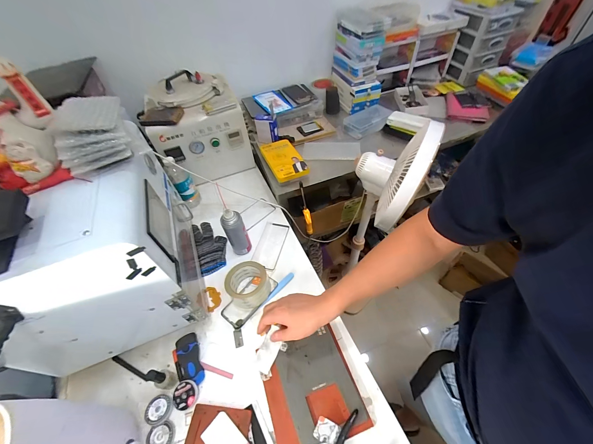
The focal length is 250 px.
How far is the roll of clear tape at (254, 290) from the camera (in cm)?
59.9
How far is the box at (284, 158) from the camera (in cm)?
82.2
